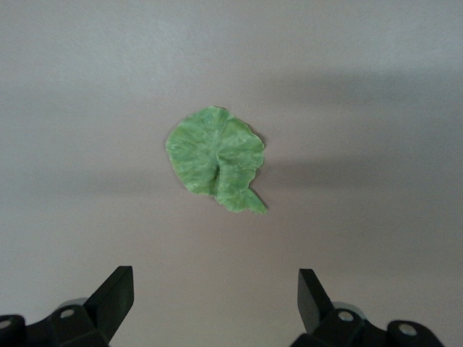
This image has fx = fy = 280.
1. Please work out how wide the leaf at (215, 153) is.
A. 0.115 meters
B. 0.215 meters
A.
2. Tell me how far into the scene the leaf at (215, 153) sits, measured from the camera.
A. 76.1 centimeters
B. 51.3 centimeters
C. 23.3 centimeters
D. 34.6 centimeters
D.
